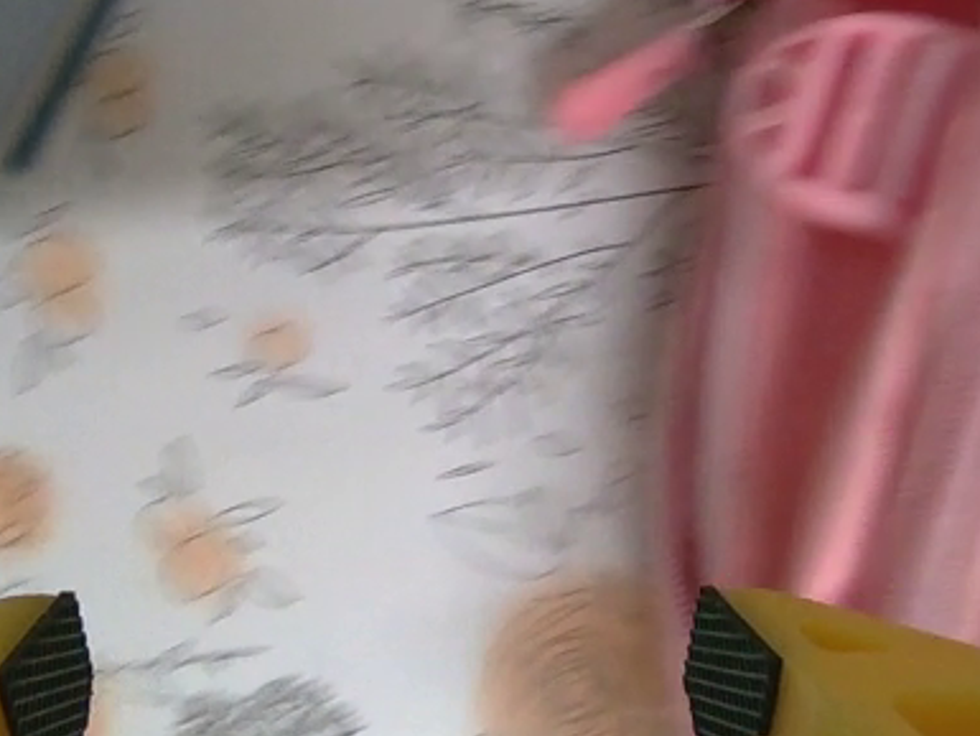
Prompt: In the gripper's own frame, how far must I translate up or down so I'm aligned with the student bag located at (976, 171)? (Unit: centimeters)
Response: 2.5 up

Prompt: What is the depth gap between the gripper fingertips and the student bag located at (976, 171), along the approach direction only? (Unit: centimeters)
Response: 6.1

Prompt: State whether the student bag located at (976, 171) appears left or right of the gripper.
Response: right

